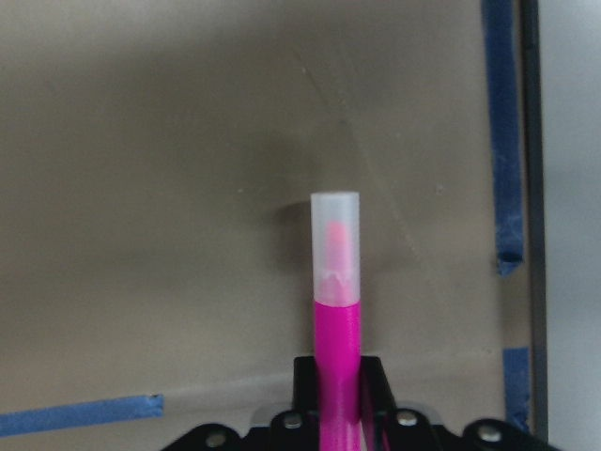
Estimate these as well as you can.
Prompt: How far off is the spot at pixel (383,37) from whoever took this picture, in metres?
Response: Approximately 0.143 metres.

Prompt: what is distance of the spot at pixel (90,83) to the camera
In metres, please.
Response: About 0.145 metres.

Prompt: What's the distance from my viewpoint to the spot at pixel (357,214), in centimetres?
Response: It's roughly 14.2 centimetres from the lens.

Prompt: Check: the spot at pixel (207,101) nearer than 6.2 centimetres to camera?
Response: Nope

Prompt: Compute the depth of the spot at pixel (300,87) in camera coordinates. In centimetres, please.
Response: Roughly 14.6 centimetres.

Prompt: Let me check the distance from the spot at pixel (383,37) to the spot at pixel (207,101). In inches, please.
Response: ~2.4 inches

